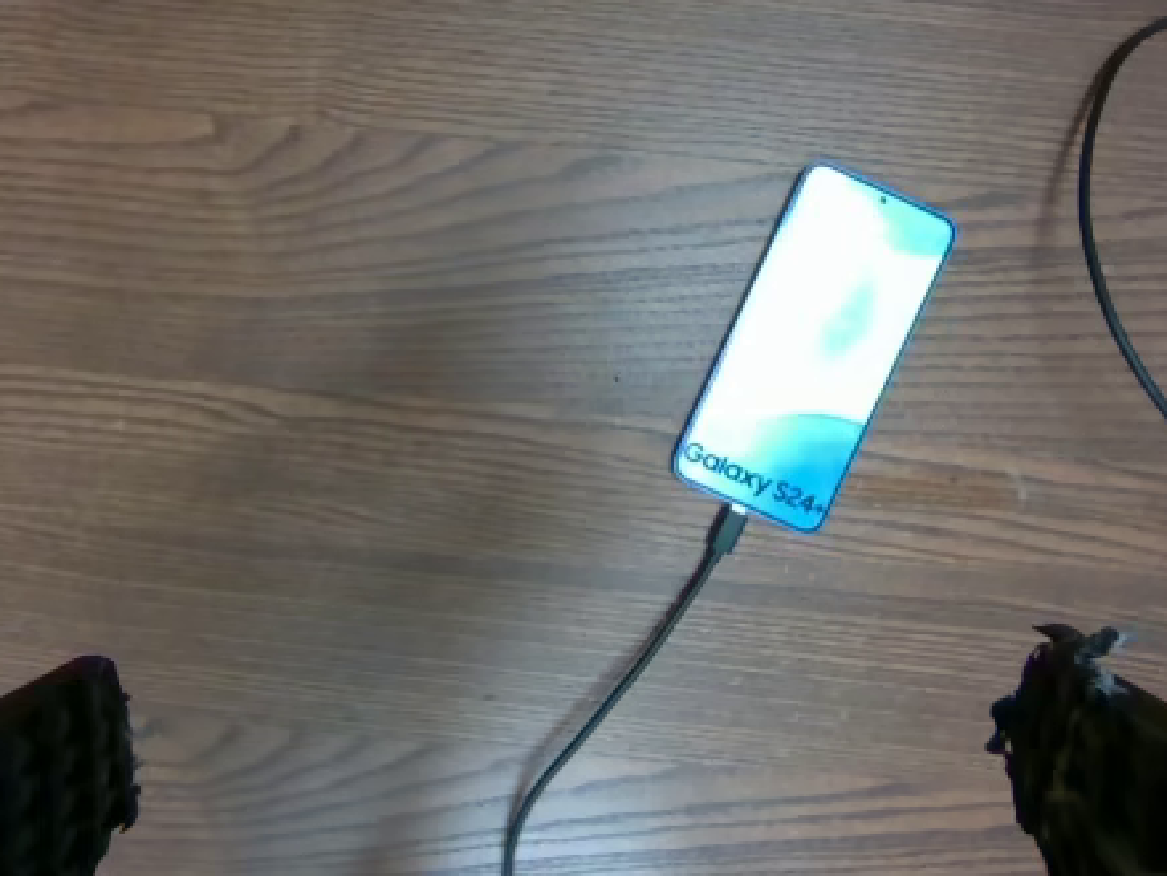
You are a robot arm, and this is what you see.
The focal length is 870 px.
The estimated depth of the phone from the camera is 0.390 m.
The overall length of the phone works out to 0.157 m.
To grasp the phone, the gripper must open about 0.074 m.
